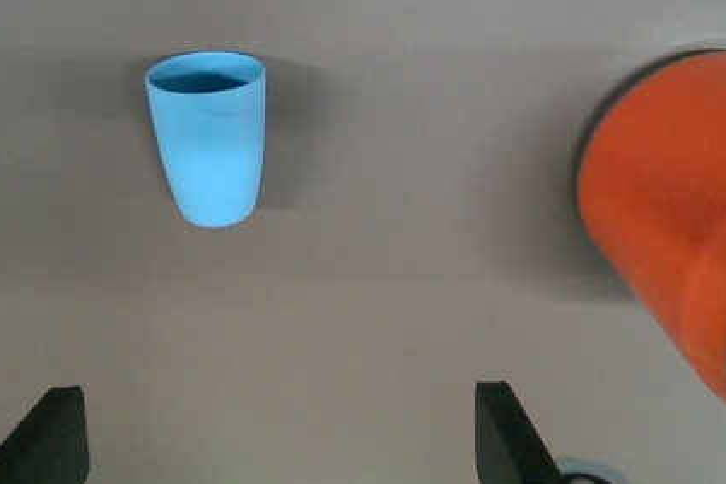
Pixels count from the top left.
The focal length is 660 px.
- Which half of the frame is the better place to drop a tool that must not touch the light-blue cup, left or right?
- Right.
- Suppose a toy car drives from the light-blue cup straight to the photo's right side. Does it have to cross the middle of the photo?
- Yes.
